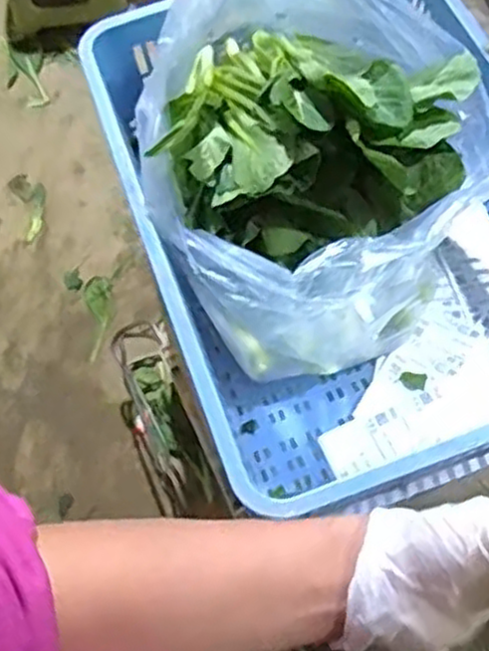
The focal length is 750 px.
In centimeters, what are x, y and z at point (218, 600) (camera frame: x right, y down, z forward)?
(-1.1, 12.1, 33.4)

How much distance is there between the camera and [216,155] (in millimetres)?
793

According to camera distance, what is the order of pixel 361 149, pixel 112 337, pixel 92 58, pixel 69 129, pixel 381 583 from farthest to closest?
1. pixel 69 129
2. pixel 112 337
3. pixel 92 58
4. pixel 361 149
5. pixel 381 583

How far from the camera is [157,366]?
1507 mm

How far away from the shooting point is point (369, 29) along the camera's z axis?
84.9 centimetres

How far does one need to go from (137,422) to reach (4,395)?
0.304m

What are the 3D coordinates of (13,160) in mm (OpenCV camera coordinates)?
(-552, -394, 1764)

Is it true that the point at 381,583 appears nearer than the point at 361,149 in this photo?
Yes

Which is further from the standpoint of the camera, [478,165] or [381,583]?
[478,165]

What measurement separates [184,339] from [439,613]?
444 millimetres

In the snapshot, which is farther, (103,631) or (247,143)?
(247,143)

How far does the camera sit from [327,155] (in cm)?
74.0

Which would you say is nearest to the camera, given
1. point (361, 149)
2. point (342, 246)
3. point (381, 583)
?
point (381, 583)

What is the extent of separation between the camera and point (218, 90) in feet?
2.858

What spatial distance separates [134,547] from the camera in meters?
0.347

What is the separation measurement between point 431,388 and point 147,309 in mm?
844

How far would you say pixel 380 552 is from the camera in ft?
1.067

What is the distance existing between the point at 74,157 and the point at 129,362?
57.9 cm

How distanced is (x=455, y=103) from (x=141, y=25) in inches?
15.81

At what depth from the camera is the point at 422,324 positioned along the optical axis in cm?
83.2

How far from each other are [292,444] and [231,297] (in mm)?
185

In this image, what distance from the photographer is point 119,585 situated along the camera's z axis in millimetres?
335

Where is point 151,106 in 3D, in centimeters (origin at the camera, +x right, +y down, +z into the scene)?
(-9.7, -23.1, 77.6)
